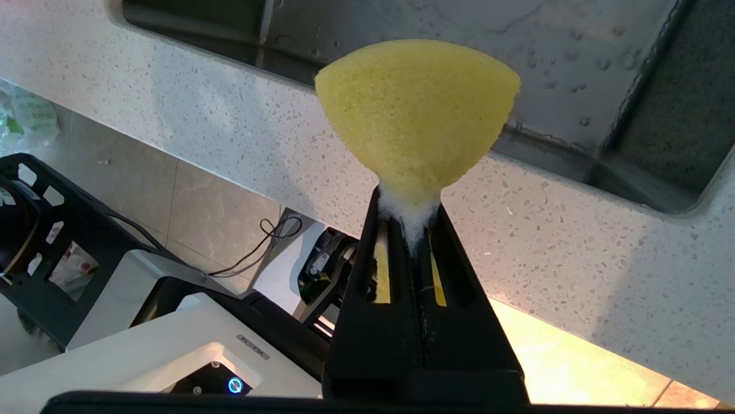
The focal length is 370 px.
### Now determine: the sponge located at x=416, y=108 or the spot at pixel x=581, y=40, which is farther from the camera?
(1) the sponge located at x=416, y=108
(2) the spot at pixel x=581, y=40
2

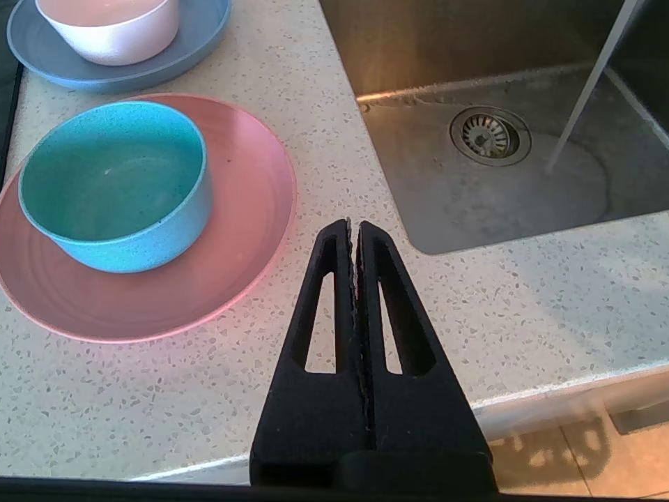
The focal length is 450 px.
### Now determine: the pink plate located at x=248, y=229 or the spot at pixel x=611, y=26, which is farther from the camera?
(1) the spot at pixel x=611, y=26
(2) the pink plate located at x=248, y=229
1

